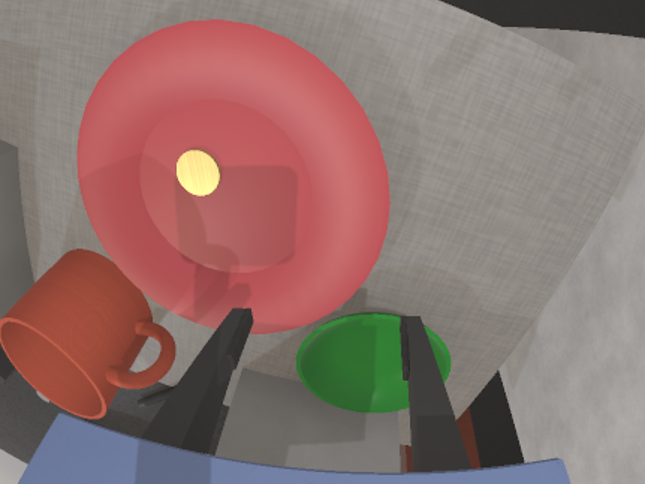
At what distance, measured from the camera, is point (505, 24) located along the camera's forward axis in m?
0.870

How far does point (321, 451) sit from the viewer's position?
23.1 centimetres

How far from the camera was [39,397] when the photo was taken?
1.300 feet

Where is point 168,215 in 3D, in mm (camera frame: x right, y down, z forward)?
(-89, -14, 212)

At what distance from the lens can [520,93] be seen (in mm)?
157

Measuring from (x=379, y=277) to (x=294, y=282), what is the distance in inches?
1.91

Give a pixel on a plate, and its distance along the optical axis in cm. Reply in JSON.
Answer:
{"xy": [270, 192], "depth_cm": 19.7}

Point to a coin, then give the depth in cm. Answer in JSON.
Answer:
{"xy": [198, 173], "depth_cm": 19.4}

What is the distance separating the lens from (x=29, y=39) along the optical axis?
16.9cm

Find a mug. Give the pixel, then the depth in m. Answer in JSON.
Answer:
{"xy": [86, 331], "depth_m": 0.199}

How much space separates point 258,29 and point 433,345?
199 mm

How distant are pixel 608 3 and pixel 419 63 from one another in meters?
1.164

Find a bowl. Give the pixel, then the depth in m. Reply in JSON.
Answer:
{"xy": [361, 361], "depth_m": 0.254}

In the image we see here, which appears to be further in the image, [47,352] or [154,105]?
[47,352]

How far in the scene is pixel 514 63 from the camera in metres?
0.150

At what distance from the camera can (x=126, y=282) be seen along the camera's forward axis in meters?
0.243

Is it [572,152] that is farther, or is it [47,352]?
[47,352]

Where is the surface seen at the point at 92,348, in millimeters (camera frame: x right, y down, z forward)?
(-137, 64, 198)

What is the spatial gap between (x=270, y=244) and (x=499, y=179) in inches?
4.99

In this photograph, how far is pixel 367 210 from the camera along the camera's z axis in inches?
7.26
